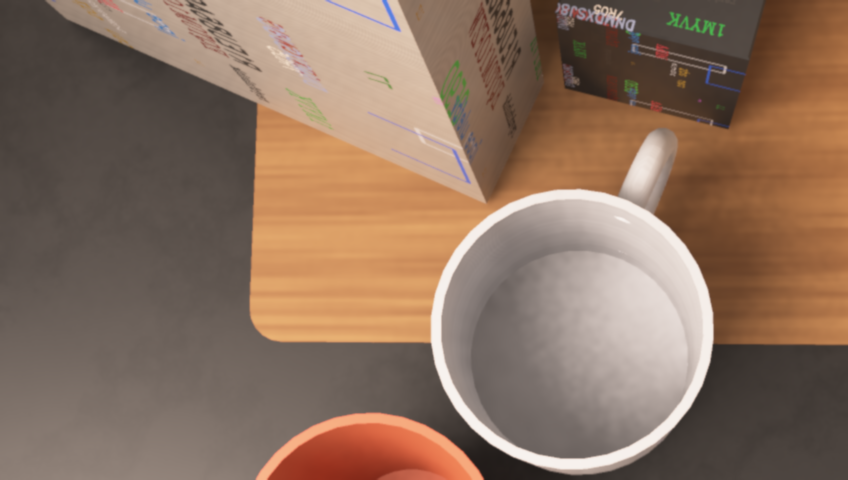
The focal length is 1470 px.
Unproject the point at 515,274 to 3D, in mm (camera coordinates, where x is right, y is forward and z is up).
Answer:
(35, 566, -13)

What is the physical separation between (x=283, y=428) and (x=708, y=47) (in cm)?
22.1

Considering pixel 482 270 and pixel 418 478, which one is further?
pixel 418 478

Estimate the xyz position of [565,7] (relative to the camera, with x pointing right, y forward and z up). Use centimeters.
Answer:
(4.7, 48.8, 7.7)

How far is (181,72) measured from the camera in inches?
23.74

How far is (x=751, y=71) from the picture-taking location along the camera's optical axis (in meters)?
0.572

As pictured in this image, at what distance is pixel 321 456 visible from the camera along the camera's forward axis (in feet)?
1.609

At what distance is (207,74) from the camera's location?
58.2cm

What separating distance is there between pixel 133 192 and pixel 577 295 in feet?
0.607

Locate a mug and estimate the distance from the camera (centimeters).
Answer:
[576, 323], 55.9 centimeters

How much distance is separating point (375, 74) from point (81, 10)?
18.7 cm

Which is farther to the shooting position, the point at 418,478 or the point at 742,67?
the point at 418,478

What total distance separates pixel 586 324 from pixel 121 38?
0.220 meters

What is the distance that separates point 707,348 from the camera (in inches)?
17.82

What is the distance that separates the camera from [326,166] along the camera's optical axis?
1.926 feet

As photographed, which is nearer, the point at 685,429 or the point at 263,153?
the point at 685,429

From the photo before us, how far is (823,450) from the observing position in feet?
1.787

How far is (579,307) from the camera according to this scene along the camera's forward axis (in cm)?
56.0
